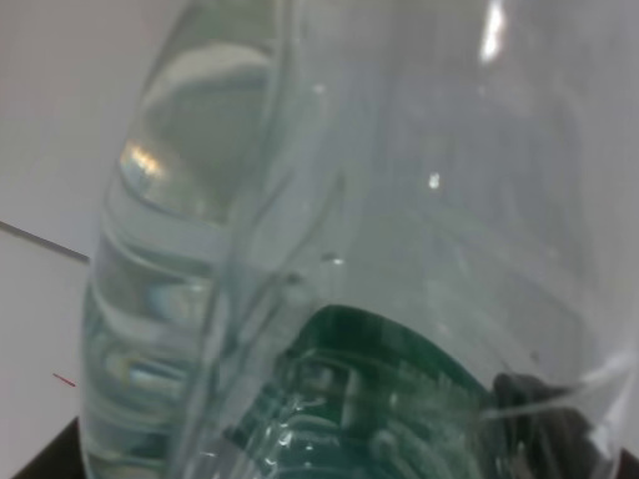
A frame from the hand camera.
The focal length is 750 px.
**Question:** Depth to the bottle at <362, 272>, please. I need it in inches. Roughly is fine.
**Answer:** From the lens, the bottle at <362, 272> is about 11 inches away.

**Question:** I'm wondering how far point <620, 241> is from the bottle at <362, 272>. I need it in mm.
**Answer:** The segment joining the bottle at <362, 272> and point <620, 241> has a length of 90 millimeters.

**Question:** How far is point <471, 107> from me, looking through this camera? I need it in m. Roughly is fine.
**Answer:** From the viewpoint of this photo, point <471, 107> is 0.25 meters away.

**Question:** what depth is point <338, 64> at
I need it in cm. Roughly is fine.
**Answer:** Point <338, 64> has a depth from the camera of 25 centimeters.

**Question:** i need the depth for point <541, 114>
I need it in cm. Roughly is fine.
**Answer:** Measured from the camera, point <541, 114> is 24 centimeters away.

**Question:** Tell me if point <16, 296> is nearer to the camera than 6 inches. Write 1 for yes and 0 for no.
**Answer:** 0

